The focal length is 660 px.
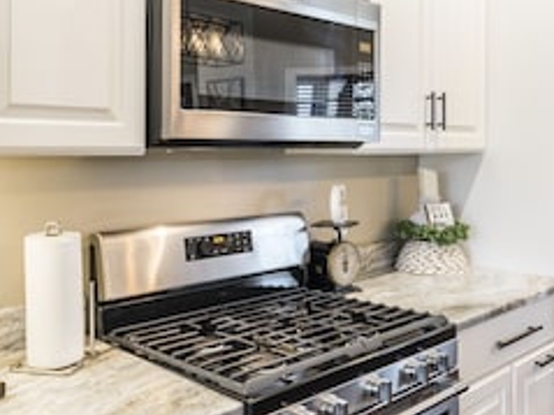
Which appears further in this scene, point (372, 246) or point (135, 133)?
point (372, 246)

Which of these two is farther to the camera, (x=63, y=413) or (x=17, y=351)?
(x=17, y=351)

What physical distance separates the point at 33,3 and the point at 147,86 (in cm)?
32

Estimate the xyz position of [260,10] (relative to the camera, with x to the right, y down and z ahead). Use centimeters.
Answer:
(-4, -51, 166)

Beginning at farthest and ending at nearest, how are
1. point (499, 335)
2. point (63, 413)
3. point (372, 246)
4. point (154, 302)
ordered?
point (372, 246) > point (499, 335) > point (154, 302) > point (63, 413)

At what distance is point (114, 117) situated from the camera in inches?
57.7

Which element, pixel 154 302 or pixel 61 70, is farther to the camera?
pixel 154 302

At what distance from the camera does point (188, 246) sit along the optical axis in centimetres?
186

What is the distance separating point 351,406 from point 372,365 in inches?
4.2

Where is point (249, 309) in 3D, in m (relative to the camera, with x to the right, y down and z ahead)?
(-0.08, 0.28, 1.90)

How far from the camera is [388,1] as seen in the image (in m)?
2.24

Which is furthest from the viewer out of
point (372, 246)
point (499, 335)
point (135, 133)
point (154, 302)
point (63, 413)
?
point (372, 246)

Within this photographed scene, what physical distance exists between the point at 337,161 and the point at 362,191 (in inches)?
8.0

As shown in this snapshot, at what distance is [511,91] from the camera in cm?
264

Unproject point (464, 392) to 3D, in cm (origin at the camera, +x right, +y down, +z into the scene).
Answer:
(53, 52, 193)

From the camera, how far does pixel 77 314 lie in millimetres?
1454

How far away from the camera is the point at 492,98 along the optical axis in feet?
8.87

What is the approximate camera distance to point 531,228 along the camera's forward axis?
2.61m

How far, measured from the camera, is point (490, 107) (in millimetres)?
2710

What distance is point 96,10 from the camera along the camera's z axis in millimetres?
1408

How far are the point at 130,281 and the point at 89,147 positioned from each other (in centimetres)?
44

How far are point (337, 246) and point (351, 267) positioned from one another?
85 mm

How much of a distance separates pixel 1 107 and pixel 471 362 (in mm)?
1476
